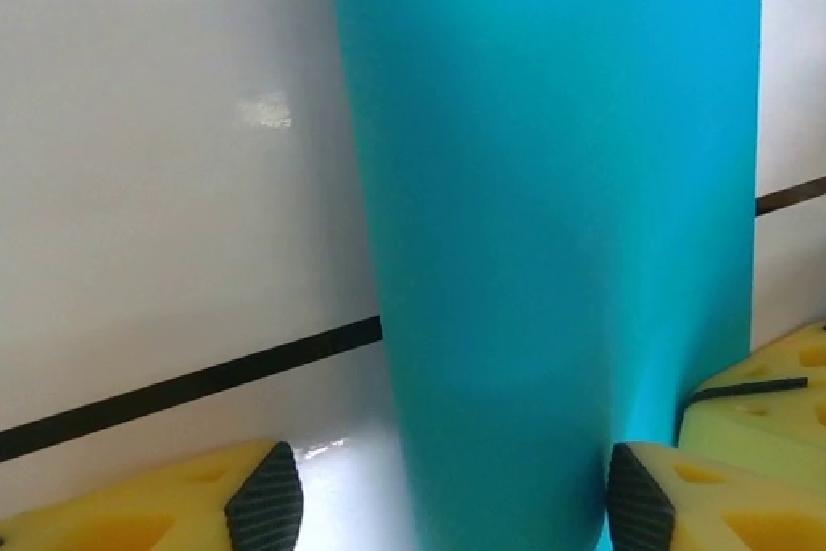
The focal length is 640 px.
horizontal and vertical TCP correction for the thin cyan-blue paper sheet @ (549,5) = Right 11 mm, then up 64 mm.
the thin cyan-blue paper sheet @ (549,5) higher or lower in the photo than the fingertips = Higher.
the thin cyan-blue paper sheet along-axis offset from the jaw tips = 8 mm.
